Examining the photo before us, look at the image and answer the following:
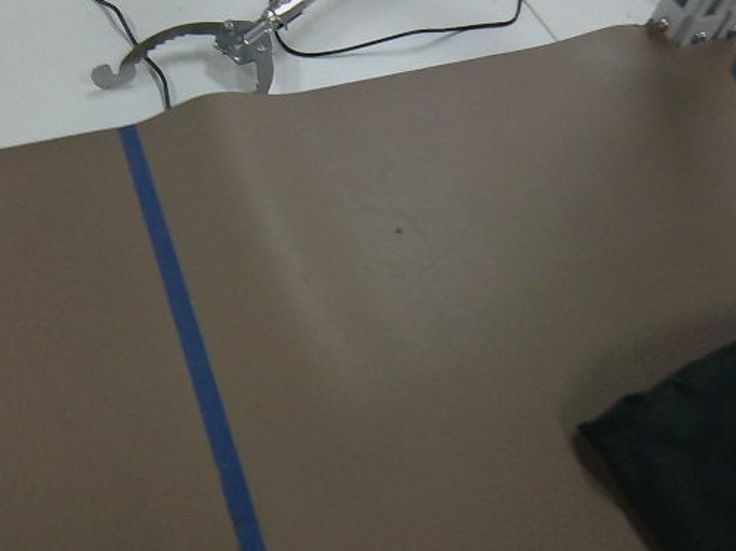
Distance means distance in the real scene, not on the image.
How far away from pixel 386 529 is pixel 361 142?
0.219m

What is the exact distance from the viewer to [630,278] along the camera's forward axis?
416 mm

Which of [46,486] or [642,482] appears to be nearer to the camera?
[46,486]

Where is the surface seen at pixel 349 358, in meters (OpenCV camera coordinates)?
(-0.009, 0.041, 0.341)

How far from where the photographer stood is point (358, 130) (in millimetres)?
413

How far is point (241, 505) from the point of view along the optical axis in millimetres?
294

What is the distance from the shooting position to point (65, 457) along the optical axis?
0.283m

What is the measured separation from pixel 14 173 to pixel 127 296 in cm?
8.8

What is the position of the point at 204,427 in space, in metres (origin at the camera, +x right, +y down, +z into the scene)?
(-0.074, 0.069, 0.306)

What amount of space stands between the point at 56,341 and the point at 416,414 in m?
0.172

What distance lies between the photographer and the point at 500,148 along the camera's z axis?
43.8 cm

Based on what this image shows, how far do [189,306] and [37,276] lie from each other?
0.235ft

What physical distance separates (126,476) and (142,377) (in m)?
0.045

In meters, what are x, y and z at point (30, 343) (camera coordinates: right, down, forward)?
(-0.152, 0.031, 0.302)

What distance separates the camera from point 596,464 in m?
0.346

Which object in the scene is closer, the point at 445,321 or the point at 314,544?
the point at 314,544

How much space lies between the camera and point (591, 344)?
38.3cm

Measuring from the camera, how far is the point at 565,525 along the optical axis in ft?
1.074

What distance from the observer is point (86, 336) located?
12.21 inches

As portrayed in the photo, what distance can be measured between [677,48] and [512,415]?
347 mm

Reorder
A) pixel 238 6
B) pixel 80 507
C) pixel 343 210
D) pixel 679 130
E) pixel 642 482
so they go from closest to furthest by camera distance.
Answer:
1. pixel 80 507
2. pixel 642 482
3. pixel 343 210
4. pixel 679 130
5. pixel 238 6

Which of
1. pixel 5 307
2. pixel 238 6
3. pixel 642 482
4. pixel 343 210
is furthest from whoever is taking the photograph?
pixel 238 6
